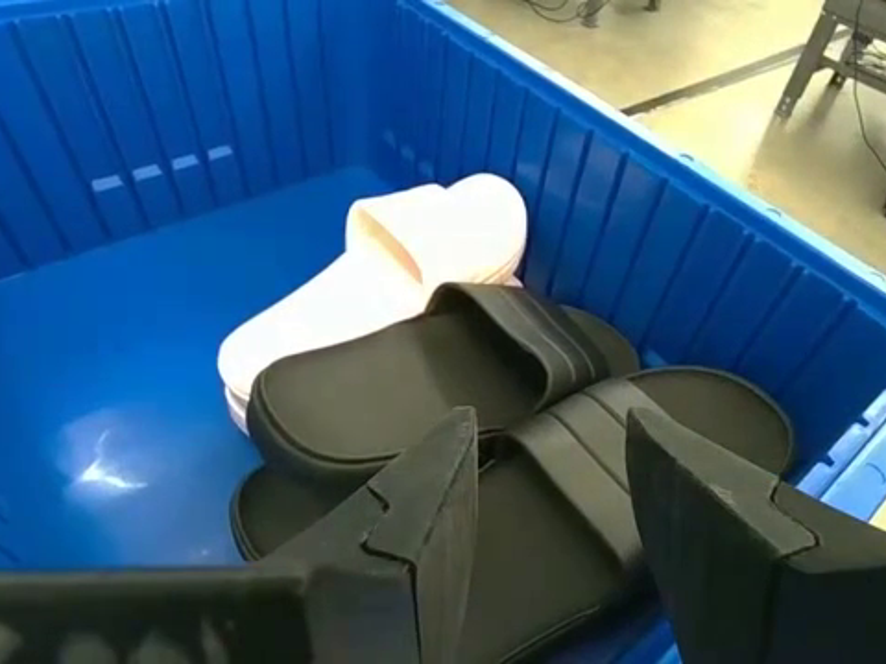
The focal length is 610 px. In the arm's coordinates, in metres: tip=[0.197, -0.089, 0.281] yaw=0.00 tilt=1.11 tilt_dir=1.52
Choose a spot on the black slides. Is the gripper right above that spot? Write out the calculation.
Black slides: pixel (473, 369)
Going straight down, the gripper lands: below the image
Error right in the image ≈ -0.010 m
Error up in the image ≈ 0.164 m
Image right, in the arm's axes = (cos(yaw), sin(yaw)) = (cos(0.00), sin(0.00)) = (1.000, 0.000)
Image up, in the arm's axes = (-sin(yaw), cos(yaw)) = (0.000, 1.000)
Move = error right × image right + error up × image up = -0.010 × (1.000, 0.000) + 0.164 × (0.000, 1.000) = (-0.010, 0.164) m
New position = tip + move = (0.197, -0.089) + (-0.010, 0.164) = (0.187, 0.075) m
Length of the move = √((-0.010)² + 0.164²) = 0.164 m
Lined up (within 0.02 m)? 0.164 ≥ 0.02, so no
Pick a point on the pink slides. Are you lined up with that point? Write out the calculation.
Pink slides: pixel (419, 240)
Going straight down, the gripper lands: below the image
Error right in the image ≈ -0.051 m
Error up in the image ≈ 0.251 m
Image right, in the arm's axes = (cos(yaw), sin(yaw)) = (cos(0.00), sin(0.00)) = (1.000, 0.000)
Image up, in the arm's axes = (-sin(yaw), cos(yaw)) = (0.000, 1.000)
Move = error right × image right + error up × image up = -0.051 × (1.000, 0.000) + 0.251 × (0.000, 1.000) = (-0.051, 0.251) m
New position = tip + move = (0.197, -0.089) + (-0.051, 0.251) = (0.146, 0.162) m
Length of the move = √((-0.051)² + 0.251²) = 0.256 m
Lined up (within 0.02 m)? 0.256 ≥ 0.02, so no
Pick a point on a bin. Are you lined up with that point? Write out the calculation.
Bin: pixel (881, 369)
Going straight down, the gripper lands: below the image
Error right in the image ≈ 0.193 m
Error up in the image ≈ 0.131 m
Image right, in the arm's axes = (cos(yaw), sin(yaw)) = (cos(0.00), sin(0.00)) = (1.000, 0.000)
Image up, in the arm's axes = (-sin(yaw), cos(yaw)) = (0.000, 1.000)
Move = error right × image right + error up × image up = 0.193 × (1.000, 0.000) + 0.131 × (0.000, 1.000) = (0.193, 0.131) m
New position = tip + move = (0.197, -0.089) + (0.193, 0.131) = (0.390, 0.042) m
Length of the move = √(0.193² + 0.131²) = 0.233 m
Lined up (within 0.02 m)? 0.233 ≥ 0.02, so no
